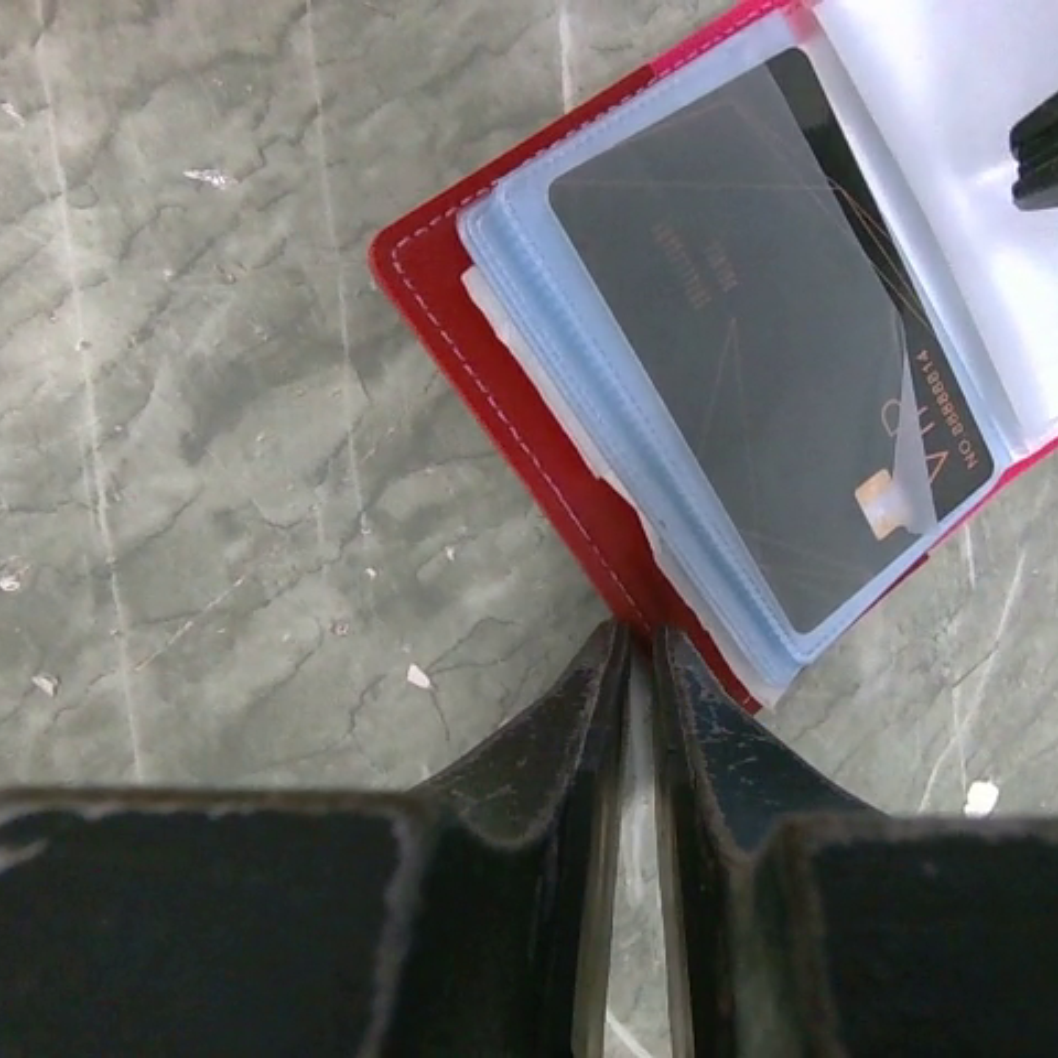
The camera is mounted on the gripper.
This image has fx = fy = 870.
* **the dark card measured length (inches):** 3.3
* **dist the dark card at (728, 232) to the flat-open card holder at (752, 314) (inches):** 0.5
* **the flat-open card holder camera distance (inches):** 5.6
